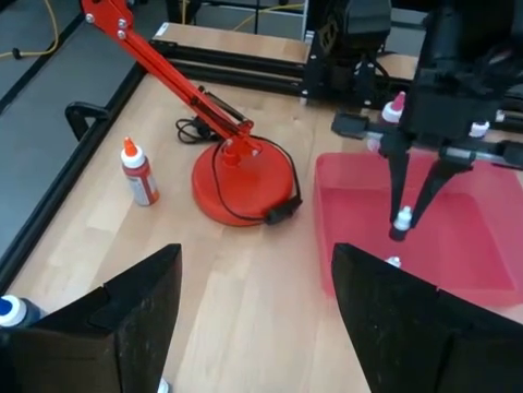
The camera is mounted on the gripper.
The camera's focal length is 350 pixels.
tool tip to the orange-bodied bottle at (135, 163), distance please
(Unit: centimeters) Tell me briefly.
I estimate 36.0 cm.

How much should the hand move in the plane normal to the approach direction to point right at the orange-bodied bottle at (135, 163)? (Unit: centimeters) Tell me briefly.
You'd move 12.6 cm left and 5.2 cm down.

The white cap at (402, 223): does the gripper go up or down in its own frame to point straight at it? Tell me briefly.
It's down.

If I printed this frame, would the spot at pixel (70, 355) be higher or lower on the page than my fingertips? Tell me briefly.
In the frame, the spot at pixel (70, 355) appears lower than the fingertips.

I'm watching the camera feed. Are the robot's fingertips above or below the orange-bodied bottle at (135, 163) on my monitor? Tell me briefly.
The robot's fingertips appear below the orange-bodied bottle at (135, 163) in the picture.

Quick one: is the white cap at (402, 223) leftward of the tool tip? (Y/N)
N

